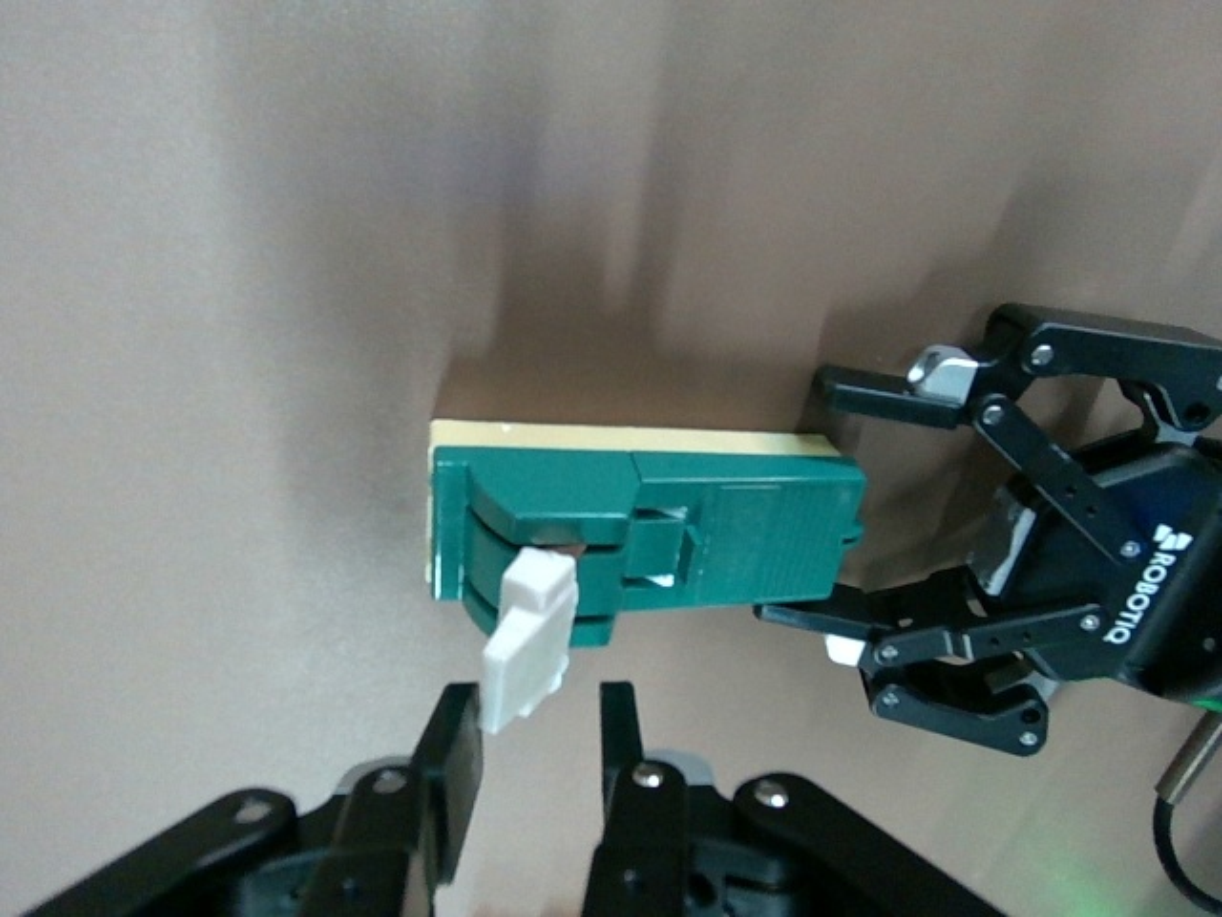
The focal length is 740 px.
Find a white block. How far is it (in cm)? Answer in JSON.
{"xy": [524, 642], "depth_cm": 14.8}
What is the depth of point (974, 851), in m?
0.381
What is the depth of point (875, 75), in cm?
18.2
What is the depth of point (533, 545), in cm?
16.9
